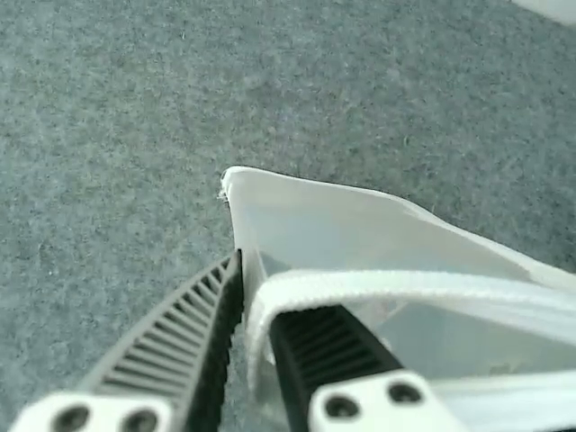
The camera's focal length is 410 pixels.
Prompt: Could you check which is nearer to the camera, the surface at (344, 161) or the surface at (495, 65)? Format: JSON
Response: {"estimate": "surface at (344, 161)"}

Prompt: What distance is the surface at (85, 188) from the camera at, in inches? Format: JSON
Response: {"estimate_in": 11.7}

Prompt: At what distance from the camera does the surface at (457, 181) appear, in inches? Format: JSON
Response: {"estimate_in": 13.5}

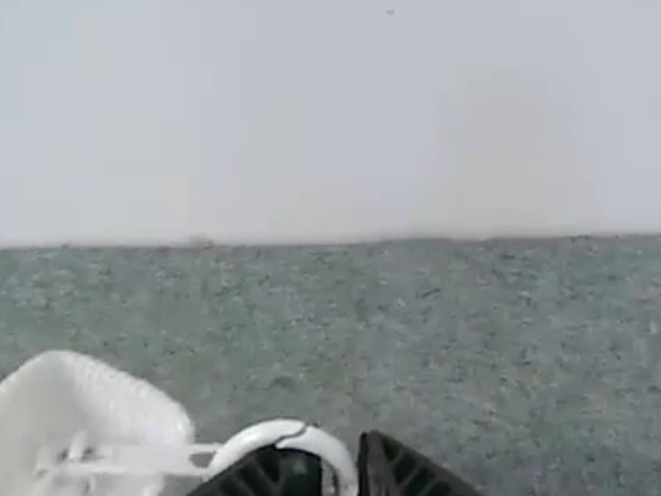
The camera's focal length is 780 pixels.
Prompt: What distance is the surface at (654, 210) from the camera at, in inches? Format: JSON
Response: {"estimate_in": 16.4}

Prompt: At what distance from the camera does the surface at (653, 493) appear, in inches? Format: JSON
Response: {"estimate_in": 12.3}

